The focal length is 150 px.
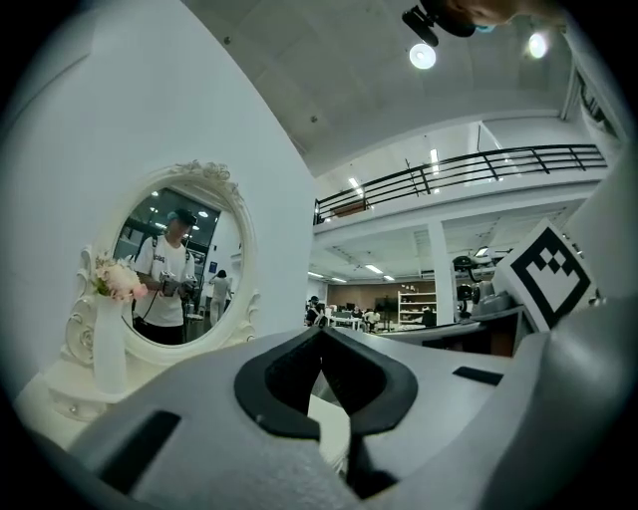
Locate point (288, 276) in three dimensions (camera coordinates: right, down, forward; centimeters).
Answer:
(-15.5, 12.3, 76.2)

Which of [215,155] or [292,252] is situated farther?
[292,252]

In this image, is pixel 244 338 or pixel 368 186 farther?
pixel 368 186

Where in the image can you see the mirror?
(174, 264)

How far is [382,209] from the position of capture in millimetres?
2575

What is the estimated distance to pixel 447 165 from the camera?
2.235 metres

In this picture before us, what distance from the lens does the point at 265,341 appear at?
82 millimetres

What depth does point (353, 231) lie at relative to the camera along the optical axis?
9.520 feet

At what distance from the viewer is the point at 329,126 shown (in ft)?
11.001

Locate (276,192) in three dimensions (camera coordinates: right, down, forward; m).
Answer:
(-0.219, -0.316, 0.741)

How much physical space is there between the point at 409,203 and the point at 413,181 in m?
0.885

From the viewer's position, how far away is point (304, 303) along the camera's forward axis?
84.5 cm

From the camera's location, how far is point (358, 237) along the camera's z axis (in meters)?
2.848

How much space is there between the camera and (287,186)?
824 mm

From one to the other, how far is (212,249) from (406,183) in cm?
360.0

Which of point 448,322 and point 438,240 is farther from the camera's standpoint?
point 438,240

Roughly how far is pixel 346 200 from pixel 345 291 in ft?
12.124

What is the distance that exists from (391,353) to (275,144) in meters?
1.037
